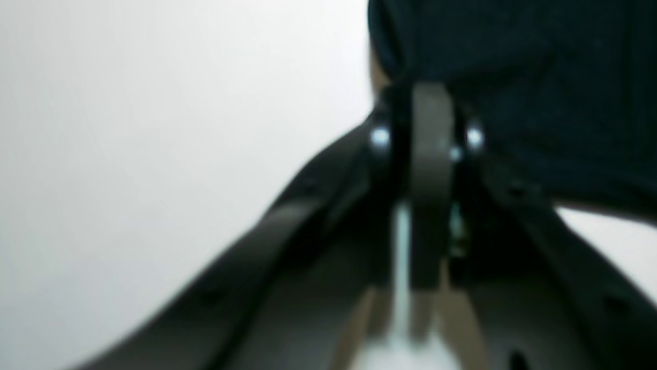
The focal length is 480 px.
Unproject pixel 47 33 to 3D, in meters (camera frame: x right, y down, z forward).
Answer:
(-0.085, -0.047, 0.160)

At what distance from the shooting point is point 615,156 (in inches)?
4.81

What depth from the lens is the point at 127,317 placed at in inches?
5.28

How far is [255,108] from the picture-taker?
5.46 inches

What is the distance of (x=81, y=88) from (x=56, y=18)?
0.089 ft

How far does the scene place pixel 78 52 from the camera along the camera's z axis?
15.6 centimetres

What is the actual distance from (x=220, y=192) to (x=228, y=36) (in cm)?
4.6

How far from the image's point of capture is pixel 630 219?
12.0 cm

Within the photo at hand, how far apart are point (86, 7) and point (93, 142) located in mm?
45

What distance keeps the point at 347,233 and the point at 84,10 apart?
125mm

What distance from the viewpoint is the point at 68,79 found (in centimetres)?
15.5

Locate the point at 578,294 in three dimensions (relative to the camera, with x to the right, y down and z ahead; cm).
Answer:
(3.2, 1.4, 5.9)

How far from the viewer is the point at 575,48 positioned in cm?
12.8

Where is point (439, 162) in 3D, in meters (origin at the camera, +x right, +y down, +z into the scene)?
(0.022, -0.004, 0.094)

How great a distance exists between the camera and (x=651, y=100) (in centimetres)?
12.3

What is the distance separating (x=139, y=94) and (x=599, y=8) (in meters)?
0.138

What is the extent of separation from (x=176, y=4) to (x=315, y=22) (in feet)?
0.144

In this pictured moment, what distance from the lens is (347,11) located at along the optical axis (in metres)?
0.139
